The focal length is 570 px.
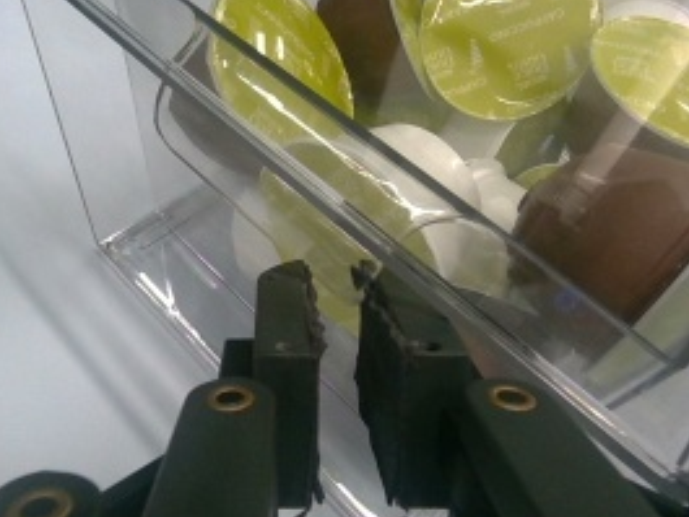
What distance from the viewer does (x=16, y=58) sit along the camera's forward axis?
0.850ft

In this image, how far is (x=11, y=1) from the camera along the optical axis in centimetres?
28.5

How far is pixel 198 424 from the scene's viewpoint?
64mm

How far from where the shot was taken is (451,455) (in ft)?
0.249

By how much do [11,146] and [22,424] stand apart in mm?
125

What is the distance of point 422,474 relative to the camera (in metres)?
0.079

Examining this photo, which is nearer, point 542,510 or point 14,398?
point 542,510

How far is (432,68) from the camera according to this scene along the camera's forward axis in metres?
0.167

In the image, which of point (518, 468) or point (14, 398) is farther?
point (14, 398)

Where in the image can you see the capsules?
(516, 29)

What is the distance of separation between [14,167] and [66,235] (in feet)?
0.144

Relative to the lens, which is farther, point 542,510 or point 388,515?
point 388,515

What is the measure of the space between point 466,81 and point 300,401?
0.121 metres

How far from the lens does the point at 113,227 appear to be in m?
0.208

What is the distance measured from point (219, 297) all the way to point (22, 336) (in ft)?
0.221

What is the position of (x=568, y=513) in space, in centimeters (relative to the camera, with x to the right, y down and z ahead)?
(2.1, 2.4, 5.5)

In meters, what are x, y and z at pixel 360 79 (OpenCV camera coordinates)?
(0.004, -0.055, 0.175)

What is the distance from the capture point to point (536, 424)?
0.221 feet
